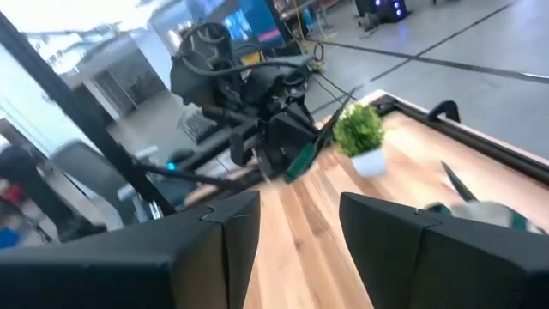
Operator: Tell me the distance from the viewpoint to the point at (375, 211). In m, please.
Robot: around 0.08 metres
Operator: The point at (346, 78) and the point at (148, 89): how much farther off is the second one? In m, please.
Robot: around 1.31 metres
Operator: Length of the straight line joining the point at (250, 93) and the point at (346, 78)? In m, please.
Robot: around 3.41 metres
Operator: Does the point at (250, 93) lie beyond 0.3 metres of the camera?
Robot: yes
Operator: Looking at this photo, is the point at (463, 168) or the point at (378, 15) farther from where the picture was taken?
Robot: the point at (378, 15)
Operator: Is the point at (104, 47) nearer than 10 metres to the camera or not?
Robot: yes
